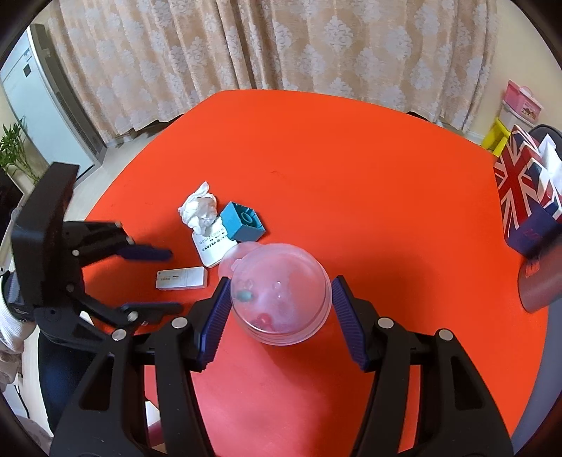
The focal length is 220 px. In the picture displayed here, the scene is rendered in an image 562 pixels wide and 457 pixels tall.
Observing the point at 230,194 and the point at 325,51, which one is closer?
the point at 230,194

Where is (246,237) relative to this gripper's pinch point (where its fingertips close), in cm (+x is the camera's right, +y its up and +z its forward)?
(-3.3, 2.7, 6.7)

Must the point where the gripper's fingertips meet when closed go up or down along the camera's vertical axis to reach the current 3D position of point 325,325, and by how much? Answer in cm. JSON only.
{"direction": "down", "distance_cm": 4.2}

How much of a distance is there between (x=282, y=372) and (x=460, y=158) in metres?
0.365

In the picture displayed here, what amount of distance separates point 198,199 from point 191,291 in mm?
89

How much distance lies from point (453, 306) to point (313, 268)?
0.156m

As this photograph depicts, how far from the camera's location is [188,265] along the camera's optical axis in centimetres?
20.5

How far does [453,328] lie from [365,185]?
0.180 metres

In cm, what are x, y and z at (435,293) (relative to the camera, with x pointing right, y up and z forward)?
(14.1, -6.0, 15.4)

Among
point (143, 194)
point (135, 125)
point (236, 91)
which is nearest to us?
point (143, 194)

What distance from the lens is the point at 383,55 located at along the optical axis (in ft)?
2.181

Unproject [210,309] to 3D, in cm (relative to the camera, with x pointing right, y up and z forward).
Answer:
(-3.1, -3.6, 8.6)

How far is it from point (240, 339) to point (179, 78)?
1.296m

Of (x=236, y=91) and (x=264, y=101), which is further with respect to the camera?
(x=236, y=91)

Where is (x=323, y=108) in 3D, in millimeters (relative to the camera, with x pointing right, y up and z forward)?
(74, 207, 331)

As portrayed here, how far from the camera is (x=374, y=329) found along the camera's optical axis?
7.1 centimetres

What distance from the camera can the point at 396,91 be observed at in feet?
2.596

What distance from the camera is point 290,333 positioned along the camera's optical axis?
9.6cm

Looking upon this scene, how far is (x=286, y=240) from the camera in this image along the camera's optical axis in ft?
0.673

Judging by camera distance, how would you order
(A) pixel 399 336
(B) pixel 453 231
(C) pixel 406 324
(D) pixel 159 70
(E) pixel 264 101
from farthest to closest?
1. (D) pixel 159 70
2. (E) pixel 264 101
3. (B) pixel 453 231
4. (C) pixel 406 324
5. (A) pixel 399 336

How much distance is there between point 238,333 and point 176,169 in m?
0.254

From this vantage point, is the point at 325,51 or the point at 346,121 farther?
the point at 325,51

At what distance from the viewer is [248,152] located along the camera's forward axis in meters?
0.286

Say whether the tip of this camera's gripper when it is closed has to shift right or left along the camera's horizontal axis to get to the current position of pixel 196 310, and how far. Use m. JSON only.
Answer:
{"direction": "left", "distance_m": 0.038}

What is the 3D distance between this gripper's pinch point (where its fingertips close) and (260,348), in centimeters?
6.8

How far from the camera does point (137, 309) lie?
13.5cm

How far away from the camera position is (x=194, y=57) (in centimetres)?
77.6
